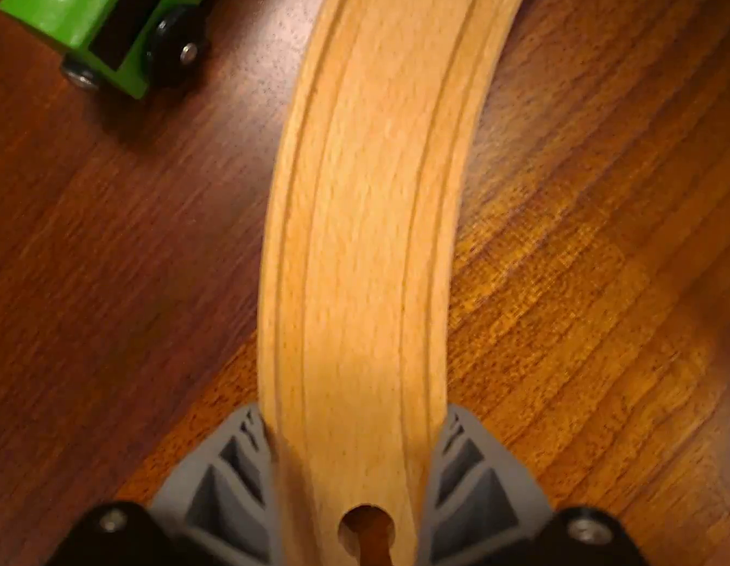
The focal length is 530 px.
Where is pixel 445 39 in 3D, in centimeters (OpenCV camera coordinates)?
(1.7, -5.1, 10.7)

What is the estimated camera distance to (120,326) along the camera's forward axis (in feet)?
0.403

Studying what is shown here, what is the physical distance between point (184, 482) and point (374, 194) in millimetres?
66

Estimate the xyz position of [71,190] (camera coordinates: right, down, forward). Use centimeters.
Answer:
(-7.1, -2.3, 12.2)

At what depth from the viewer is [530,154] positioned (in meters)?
0.122

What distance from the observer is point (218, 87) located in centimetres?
12.2

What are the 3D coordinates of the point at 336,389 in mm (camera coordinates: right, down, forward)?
(-6, 23, 111)

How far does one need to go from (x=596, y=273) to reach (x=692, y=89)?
5.2 cm

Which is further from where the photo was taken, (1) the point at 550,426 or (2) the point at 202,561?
(1) the point at 550,426

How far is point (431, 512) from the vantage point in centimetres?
8.8

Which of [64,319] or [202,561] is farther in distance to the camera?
[64,319]

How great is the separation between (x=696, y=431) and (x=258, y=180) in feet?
0.401

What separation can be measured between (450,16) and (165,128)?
2.76 inches

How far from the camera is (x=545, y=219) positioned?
122 millimetres

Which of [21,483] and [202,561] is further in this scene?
[21,483]

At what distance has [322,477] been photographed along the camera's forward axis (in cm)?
11.1

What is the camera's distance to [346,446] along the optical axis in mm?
111

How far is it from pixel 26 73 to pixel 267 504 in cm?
11.9

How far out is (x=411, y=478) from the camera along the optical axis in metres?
0.112

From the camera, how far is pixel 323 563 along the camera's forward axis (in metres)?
0.113

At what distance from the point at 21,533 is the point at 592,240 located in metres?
0.162
